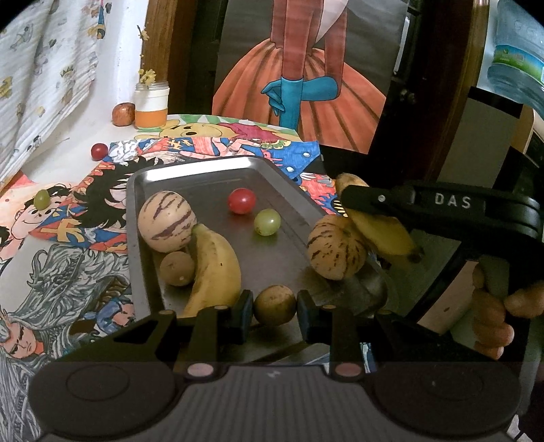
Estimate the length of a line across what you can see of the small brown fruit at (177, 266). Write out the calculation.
Physical size ≈ 2.7 cm
Edge pixels: (177, 251), (177, 287)
Size in the image = 287 - 251 = 36 px
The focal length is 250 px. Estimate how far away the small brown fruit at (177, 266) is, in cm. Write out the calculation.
Distance from the camera = focal length × physical size / size in the image = 250 × 2.7 / 36 = 18.8 cm
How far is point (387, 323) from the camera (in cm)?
8.4
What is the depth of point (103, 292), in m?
0.160
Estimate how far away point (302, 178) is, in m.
0.372
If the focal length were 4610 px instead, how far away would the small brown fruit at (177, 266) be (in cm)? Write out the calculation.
Distance from the camera = focal length × physical size / size in the image = 4610 × 2.7 / 36 = 345.8 cm
